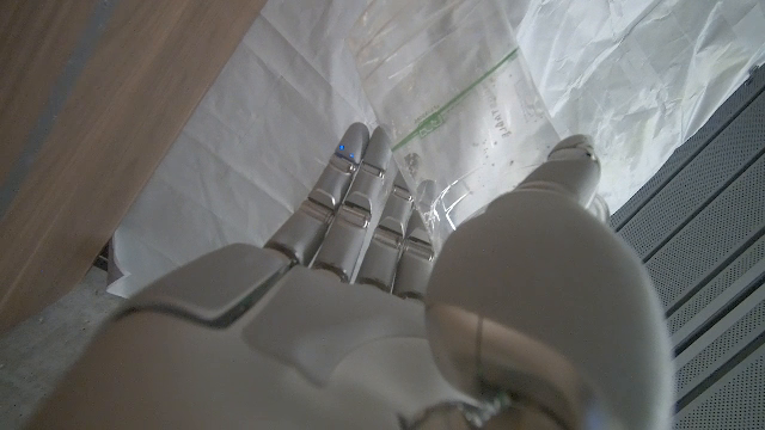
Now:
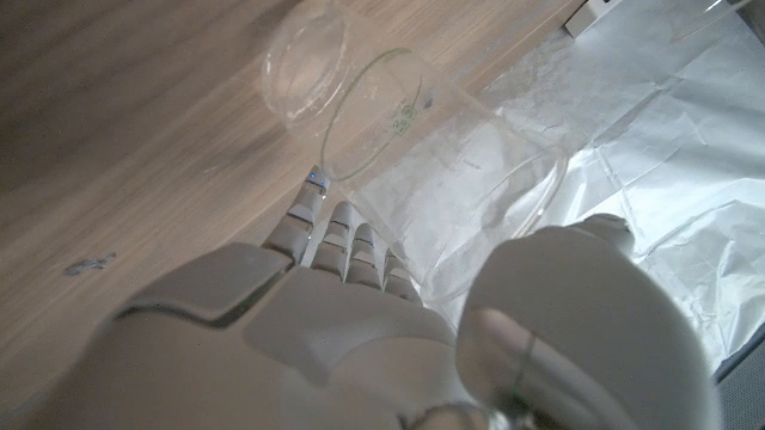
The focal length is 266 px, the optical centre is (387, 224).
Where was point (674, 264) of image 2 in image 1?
[649, 47]
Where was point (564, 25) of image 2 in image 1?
out of view
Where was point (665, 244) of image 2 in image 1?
[644, 21]
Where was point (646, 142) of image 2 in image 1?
out of view
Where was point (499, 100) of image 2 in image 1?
out of view
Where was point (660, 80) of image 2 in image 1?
out of view
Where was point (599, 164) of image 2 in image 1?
out of view
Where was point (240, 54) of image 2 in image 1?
out of view
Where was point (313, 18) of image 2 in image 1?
out of view
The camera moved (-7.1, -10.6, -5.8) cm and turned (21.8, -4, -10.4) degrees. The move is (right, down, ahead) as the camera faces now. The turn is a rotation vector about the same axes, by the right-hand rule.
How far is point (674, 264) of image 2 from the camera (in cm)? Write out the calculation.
Match in image 1: (649, 47)
Lens distortion: small, but non-square pixels can throw off triangulation
Depth by eye ≈ 64.5 cm
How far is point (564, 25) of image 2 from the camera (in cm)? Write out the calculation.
Match in image 1: out of view, so can't triangulate
Depth by eye ≈ 68.0 cm
